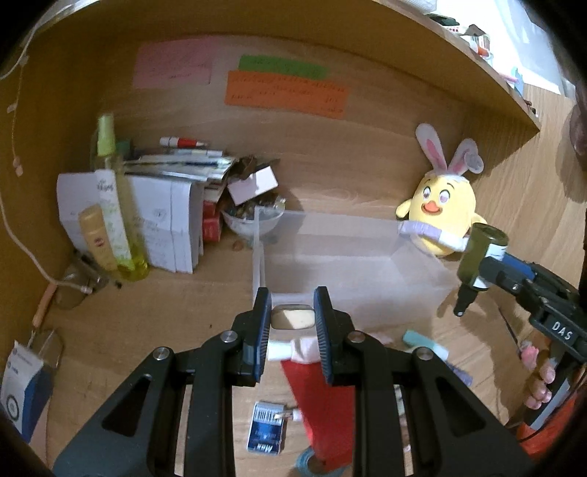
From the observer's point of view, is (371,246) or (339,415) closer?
(339,415)

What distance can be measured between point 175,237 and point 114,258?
0.322 ft

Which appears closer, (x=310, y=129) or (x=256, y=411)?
(x=256, y=411)

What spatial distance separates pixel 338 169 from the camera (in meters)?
0.424

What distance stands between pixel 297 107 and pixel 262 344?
37.6 cm

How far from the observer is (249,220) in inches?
13.21

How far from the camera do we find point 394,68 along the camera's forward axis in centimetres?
29.9

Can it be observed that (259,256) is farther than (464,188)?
No

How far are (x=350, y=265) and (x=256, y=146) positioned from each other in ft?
0.855

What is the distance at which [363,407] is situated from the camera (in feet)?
0.149

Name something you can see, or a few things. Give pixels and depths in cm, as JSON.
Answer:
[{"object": "pink note", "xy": [172, 68], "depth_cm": 25.7}]

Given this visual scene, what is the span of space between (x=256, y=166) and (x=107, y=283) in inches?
11.46

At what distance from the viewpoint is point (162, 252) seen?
10.68 inches

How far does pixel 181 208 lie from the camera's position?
9.37 inches

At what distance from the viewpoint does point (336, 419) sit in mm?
135

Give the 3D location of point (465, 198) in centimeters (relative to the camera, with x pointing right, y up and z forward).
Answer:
(33.7, 7.7, 34.4)

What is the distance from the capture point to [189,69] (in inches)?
10.47

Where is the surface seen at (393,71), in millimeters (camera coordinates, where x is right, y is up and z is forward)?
(190, 319, 314)
